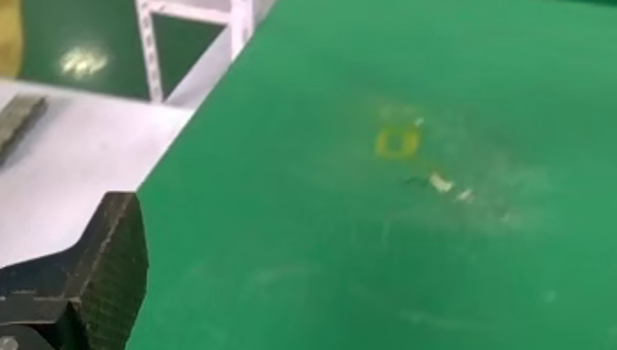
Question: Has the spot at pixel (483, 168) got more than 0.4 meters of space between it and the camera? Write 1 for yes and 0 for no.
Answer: 1

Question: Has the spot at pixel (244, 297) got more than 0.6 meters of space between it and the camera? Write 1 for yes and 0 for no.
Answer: 0

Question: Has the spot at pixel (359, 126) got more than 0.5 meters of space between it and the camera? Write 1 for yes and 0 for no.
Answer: 1

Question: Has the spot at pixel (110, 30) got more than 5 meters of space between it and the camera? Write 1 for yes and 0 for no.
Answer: 0

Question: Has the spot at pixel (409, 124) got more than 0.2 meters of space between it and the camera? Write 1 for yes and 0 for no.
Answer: 1

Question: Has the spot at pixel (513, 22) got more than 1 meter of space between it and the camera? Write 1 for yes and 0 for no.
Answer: 0

